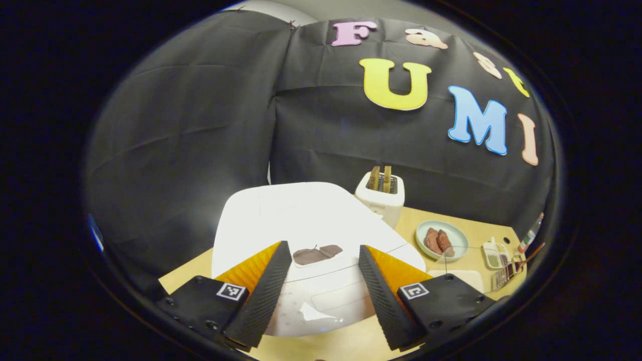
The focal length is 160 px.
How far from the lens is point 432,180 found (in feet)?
1.981

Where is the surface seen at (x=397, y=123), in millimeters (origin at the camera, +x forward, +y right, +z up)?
(604, 331, 296)

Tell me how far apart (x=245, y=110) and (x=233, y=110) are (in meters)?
0.070

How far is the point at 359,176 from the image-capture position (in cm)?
77.2

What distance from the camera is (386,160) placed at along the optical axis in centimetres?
68.4

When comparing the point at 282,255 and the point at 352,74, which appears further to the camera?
the point at 352,74

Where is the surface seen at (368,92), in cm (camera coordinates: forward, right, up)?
(61.1, 21.4, 47.6)

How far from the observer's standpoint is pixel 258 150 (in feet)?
2.776

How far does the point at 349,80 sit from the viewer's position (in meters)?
0.622

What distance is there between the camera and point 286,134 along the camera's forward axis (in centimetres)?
88.6

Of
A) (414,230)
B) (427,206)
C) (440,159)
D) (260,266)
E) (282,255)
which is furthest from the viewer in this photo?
(427,206)

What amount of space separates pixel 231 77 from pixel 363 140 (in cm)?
76.6

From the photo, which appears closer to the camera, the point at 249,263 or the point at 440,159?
the point at 249,263

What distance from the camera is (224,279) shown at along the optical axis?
2.92 inches

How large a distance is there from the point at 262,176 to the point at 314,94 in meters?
0.613

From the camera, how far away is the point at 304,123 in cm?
80.8

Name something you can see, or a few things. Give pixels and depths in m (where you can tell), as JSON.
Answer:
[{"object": "toaster", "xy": [379, 198], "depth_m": 0.385}, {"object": "button", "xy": [317, 254]}, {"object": "bench", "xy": [481, 235]}, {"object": "rice cooker", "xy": [311, 235]}]

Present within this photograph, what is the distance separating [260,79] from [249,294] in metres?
1.003
